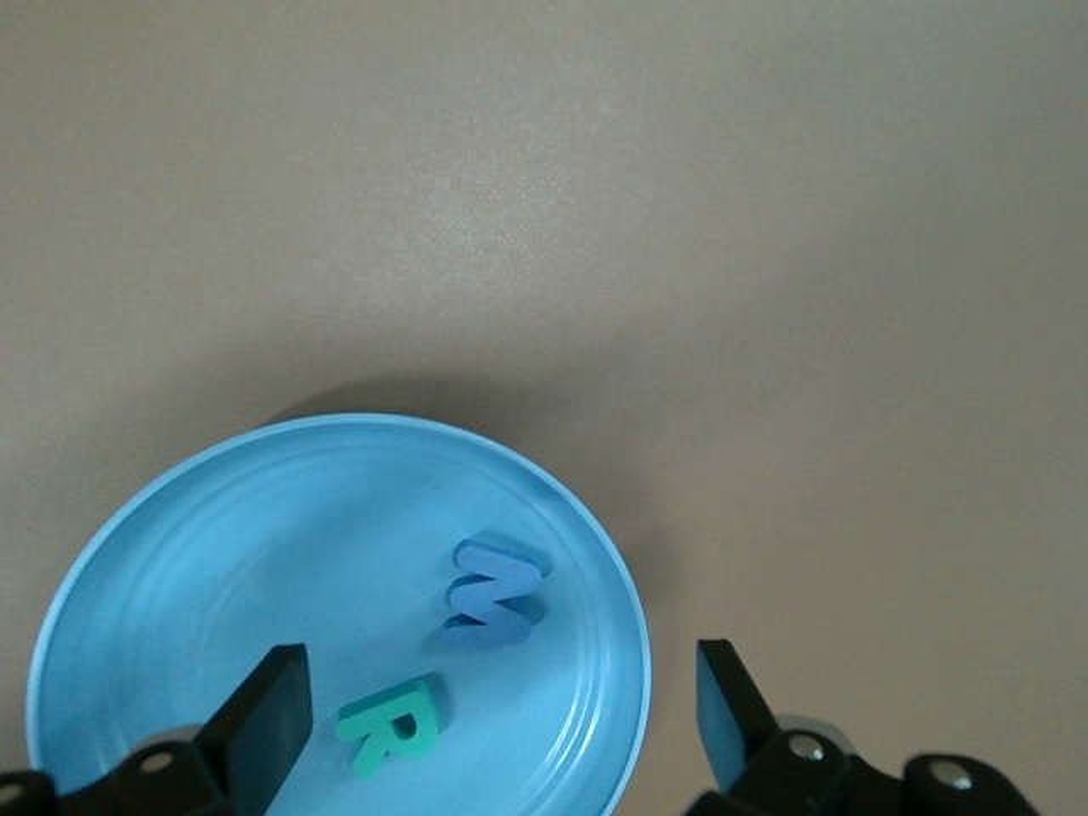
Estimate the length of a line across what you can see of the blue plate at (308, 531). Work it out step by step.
Actual size: about 18.5 cm
Opposite edges: (48, 615), (643, 615)
Apparent size = 643 - 48 = 595 px
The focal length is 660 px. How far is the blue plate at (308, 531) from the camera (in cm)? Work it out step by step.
Distance from the camera = focal length * actual size / apparent size = 660 * 18.5 / 595 = 20.5 cm
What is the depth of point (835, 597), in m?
0.272
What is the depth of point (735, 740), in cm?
11.8
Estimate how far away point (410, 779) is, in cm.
24.4
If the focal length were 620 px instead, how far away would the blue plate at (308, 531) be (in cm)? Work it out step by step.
Distance from the camera = focal length * actual size / apparent size = 620 * 18.5 / 595 = 19.3 cm
